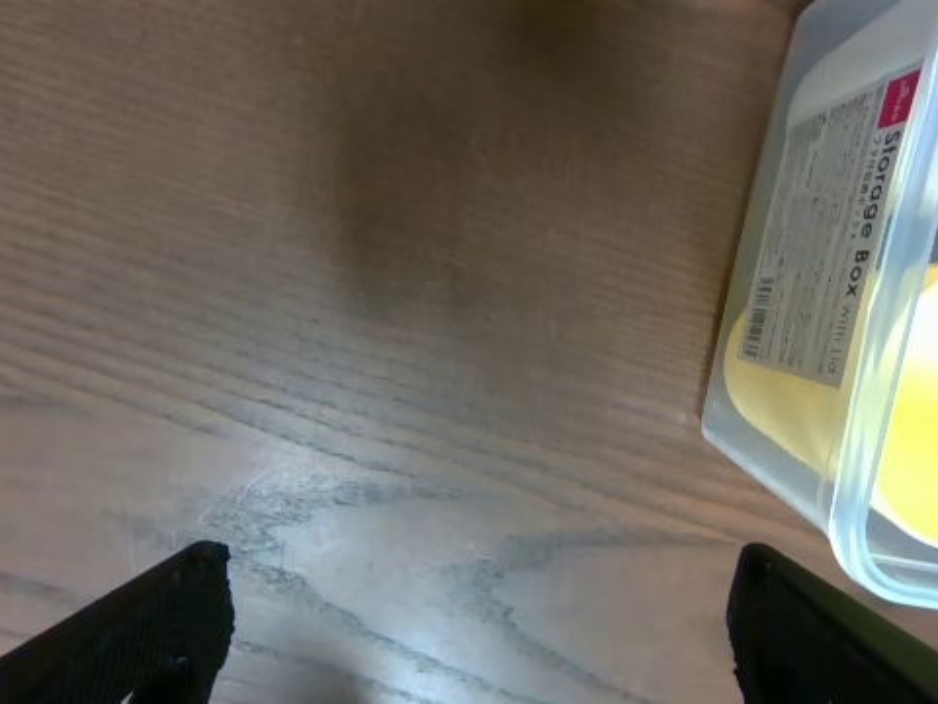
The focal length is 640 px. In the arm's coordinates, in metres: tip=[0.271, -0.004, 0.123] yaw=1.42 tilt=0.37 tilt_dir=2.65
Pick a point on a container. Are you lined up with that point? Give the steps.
Container: at (911, 462)
Spot straight below the gripper: (432, 410)
Gap right in the picture ≈ 0.119 m
Gap up in the picture ≈ 0.001 m
Picture right, in the arm's axes = (cos(yaw), sin(yaw)) = (cos(1.42), sin(1.42)) = (0.150, 0.989)
Picture up, in the arm's axes = (-sin(yaw), cos(yaw)) = (-0.989, 0.150)
Move = gap right × picture right + gap up × picture up = 0.119 × (0.150, 0.989) + 0.001 × (-0.989, 0.150) = (0.017, 0.118) m
Goal = tip + move = (0.271, -0.004) + (0.017, 0.118) = (0.288, 0.114) m
Distance to move = √(0.017² + 0.118²) = 0.119 m
Lined up (within 0.02 m)? 0.119 ≥ 0.02, so no
